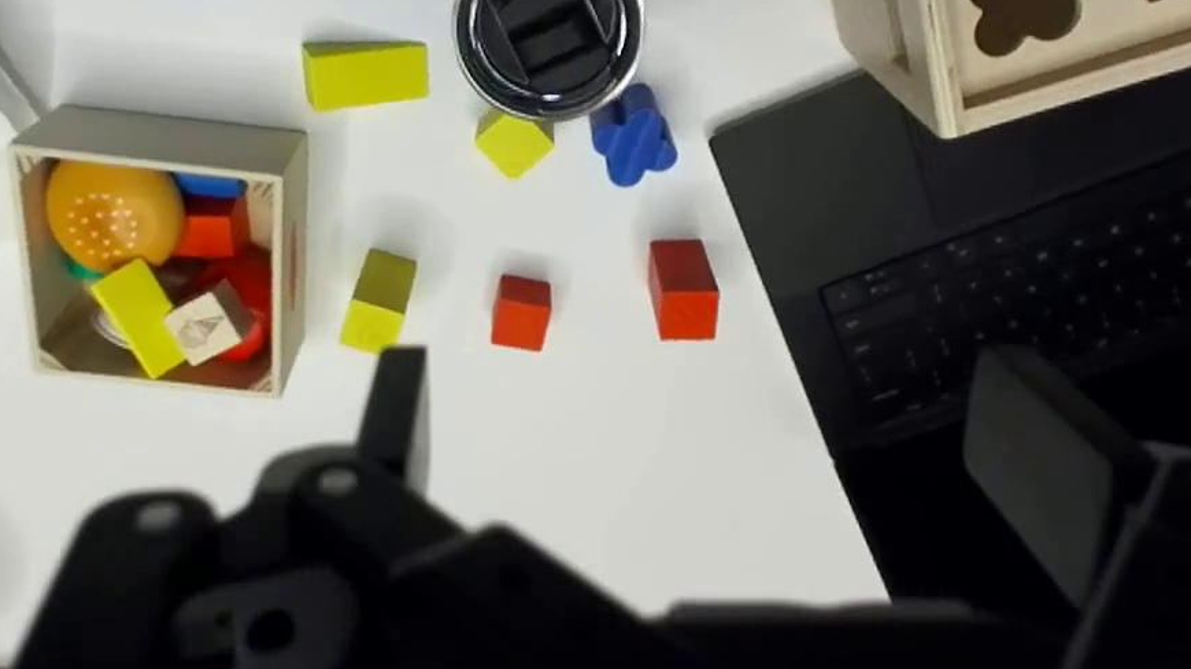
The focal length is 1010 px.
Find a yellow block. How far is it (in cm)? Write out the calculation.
Pixel: (355, 73)
Edges: (304, 76), (426, 76)
Apparent span = 426 − 304 = 122 px
True span ≈ 6.1 cm
Depth = focal length × true span / apparent span = 1010 × 6.1 / 122 = 50.5 cm
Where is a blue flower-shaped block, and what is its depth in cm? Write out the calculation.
Pixel: (629, 132)
Edges: (598, 151), (664, 121)
Apparent span = √((664 − 598)² + (151 − 121)²) = 72 px
True span ≈ 3.5 cm
Depth = focal length × true span / apparent span = 1010 × 3.5 / 72 = 49.1 cm
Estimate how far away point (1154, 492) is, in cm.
11.5
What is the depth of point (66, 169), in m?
0.499
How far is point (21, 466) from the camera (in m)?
0.655
